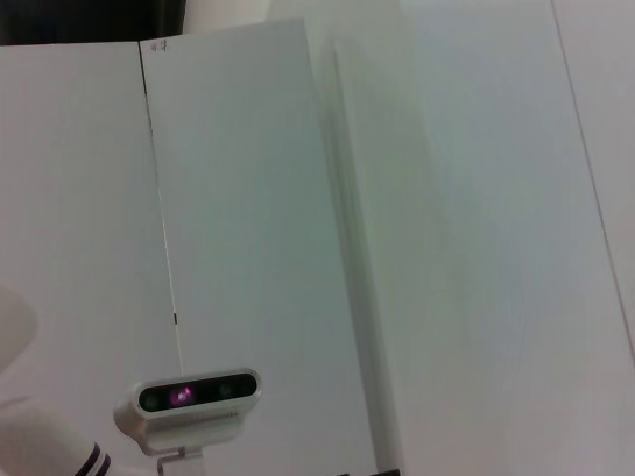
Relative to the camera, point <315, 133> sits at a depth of 136.9 cm.
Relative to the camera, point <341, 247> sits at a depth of 134.0 cm.
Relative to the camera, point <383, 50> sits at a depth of 108.9 cm.
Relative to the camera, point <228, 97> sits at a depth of 140.0 cm.
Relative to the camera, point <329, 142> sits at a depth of 140.5 cm.
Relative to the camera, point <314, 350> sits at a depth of 124.8 cm.
